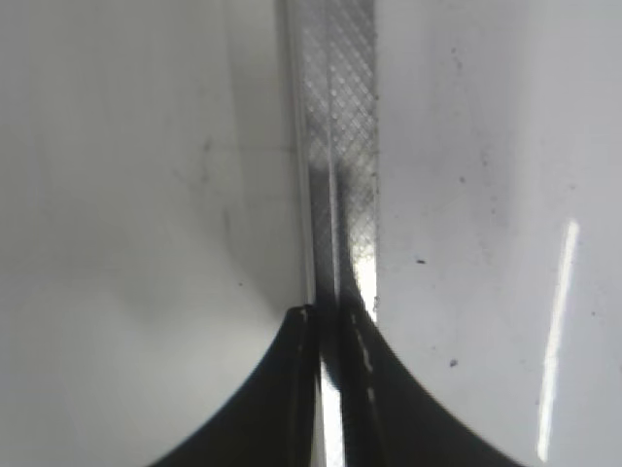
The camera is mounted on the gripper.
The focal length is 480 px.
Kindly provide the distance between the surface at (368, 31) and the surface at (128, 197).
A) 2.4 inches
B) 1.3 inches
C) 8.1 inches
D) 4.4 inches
A

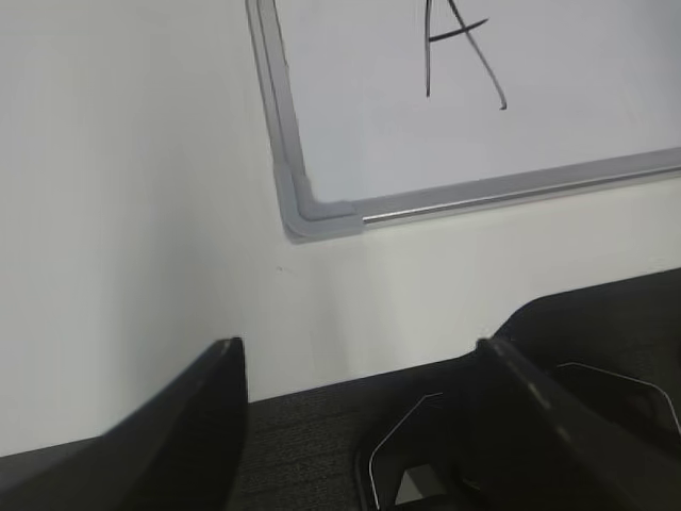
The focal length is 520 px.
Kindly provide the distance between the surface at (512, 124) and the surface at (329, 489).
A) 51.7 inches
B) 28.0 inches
B

